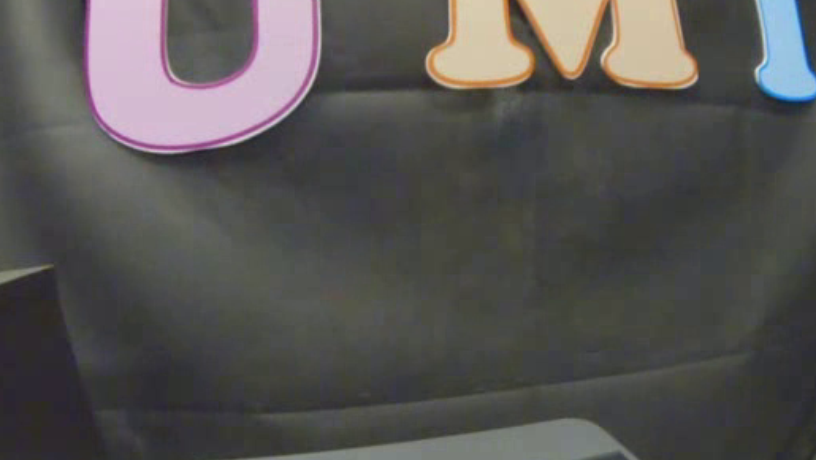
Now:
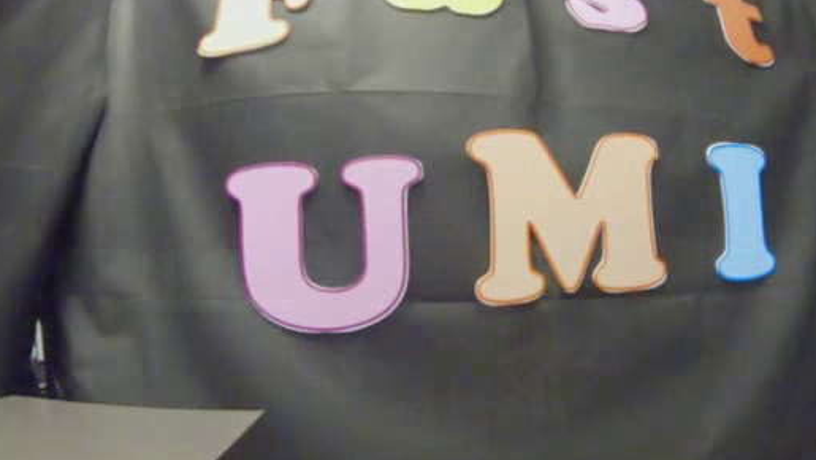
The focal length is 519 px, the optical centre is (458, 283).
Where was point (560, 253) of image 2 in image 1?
[552, 23]
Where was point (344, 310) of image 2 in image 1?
[225, 113]
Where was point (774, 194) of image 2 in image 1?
[810, 12]
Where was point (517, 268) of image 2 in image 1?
[490, 37]
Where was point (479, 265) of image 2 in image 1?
[431, 31]
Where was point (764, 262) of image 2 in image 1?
[809, 84]
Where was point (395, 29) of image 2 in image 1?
out of view
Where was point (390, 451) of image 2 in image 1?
[305, 334]
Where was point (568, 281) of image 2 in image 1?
[566, 62]
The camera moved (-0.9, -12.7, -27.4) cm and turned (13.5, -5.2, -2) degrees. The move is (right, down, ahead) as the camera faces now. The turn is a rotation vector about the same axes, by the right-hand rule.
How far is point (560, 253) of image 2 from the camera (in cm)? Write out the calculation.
Match in image 1: (552, 23)
Lens distortion: too large to triangulate
Depth ~ 78.6 cm
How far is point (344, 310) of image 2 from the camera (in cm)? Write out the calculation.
Match in image 1: (225, 113)
Lens distortion: too large to triangulate
Depth ~ 76.4 cm
